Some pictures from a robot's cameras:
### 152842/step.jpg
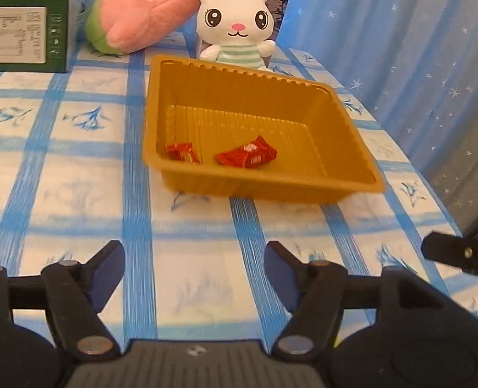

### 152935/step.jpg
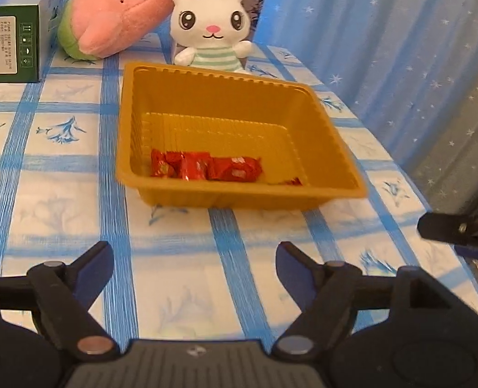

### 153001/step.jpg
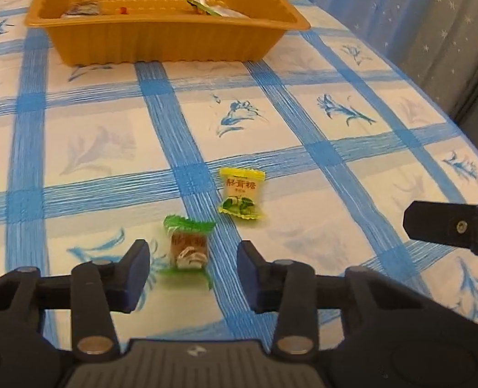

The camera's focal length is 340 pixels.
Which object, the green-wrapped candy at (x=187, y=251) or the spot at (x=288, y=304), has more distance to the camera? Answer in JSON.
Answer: {"answer": "green-wrapped candy at (x=187, y=251)"}
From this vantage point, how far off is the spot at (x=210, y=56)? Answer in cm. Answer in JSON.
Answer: {"answer_cm": 32.9}
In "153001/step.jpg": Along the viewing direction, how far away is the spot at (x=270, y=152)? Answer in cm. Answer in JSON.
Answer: {"answer_cm": 27.0}
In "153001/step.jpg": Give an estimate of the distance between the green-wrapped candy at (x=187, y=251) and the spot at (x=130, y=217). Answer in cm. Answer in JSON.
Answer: {"answer_cm": 4.8}
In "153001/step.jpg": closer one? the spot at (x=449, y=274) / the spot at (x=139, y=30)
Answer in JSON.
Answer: {"answer": "spot at (x=449, y=274)"}
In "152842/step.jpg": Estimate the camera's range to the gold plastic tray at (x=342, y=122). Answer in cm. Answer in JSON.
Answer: {"answer_cm": 44.8}
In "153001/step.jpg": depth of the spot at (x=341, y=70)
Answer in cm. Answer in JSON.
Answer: {"answer_cm": 38.9}
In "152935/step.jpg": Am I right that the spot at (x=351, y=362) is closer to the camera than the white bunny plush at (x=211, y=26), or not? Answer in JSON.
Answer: {"answer": true}
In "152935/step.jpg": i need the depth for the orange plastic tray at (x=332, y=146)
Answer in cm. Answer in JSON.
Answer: {"answer_cm": 42.4}
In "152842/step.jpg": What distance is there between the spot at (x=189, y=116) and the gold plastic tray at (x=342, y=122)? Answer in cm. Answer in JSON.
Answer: {"answer_cm": 21.1}
